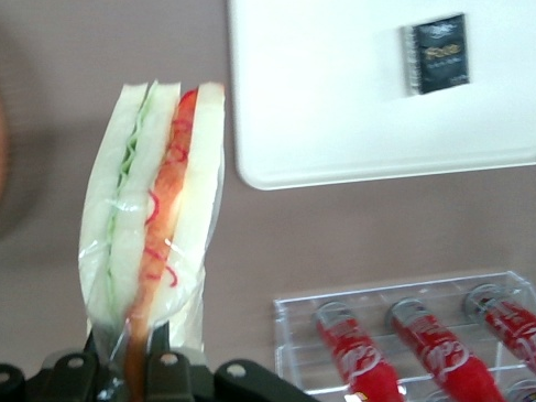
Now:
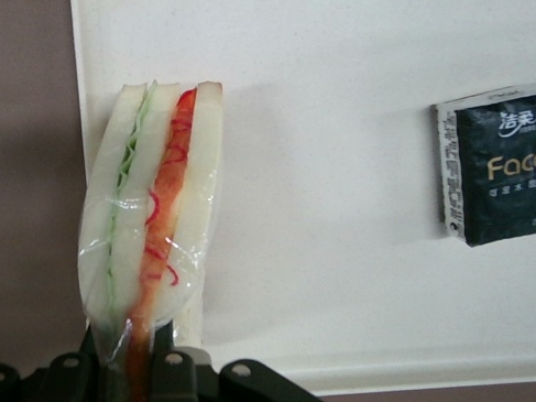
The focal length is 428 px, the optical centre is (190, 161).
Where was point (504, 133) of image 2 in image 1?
[435, 36]
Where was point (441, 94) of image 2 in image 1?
[405, 20]
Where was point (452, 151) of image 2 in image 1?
[412, 48]
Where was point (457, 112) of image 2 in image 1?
[413, 28]
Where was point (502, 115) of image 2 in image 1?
[433, 27]
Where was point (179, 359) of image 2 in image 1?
on the gripper
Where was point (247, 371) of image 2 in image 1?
on the gripper
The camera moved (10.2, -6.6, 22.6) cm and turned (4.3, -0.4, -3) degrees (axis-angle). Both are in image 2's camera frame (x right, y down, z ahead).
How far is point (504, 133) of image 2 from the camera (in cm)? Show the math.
Match in image 1: (435, 36)
Lens distortion: small
Corrected for the turn = (435, 36) rotated by (-4.3, 0.4, 3) degrees = (440, 83)
Parallax in x = 440 - 504 = -64 px
Pixels from centre = 440 - 190 = 250 px
Depth = (focal length * move right - pixels from centre * move ahead) / parallax = (428 * 10.2 - 250 * 22.6) / (-64) = (4365.6 - 5650) / (-64) = -1284.4 / (-64) = 20.1 cm
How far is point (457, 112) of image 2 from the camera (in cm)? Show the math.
Match in image 1: (413, 28)
Lens distortion: small
Corrected for the turn = (413, 28) rotated by (-4.3, 0.4, 3) degrees = (418, 74)
Parallax in x = 418 - 457 = -39 px
Pixels from centre = 418 - 190 = 228 px
Depth = (focal length * move right - pixels from centre * move ahead) / parallax = (428 * 10.2 - 228 * 22.6) / (-39) = (4365.6 - 5152.8) / (-39) = -787.2 / (-39) = 20.2 cm
